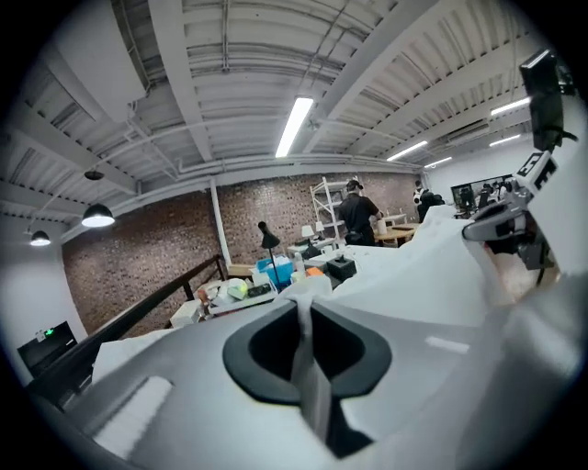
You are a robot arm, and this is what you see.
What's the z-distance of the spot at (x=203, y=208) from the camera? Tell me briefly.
The depth of the spot at (x=203, y=208) is 2.48 meters.
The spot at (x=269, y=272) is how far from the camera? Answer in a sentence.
The distance between the camera and the spot at (x=269, y=272) comes out to 1.03 meters.
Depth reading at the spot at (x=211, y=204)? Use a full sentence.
The spot at (x=211, y=204) has a depth from the camera of 2.54 meters.
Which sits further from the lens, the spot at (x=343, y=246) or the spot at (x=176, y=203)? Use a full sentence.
Of the spot at (x=176, y=203) and the spot at (x=343, y=246), the one with the larger depth is the spot at (x=176, y=203).
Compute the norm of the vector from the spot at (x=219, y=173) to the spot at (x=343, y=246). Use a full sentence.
The distance of the spot at (x=219, y=173) from the spot at (x=343, y=246) is about 2.80 meters.
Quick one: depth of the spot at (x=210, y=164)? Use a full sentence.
Along the camera's viewing axis, the spot at (x=210, y=164) is 2.07 meters out.
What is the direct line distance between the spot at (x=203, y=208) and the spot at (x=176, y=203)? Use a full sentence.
From the spot at (x=203, y=208) to the spot at (x=176, y=203) it is 0.61 meters.
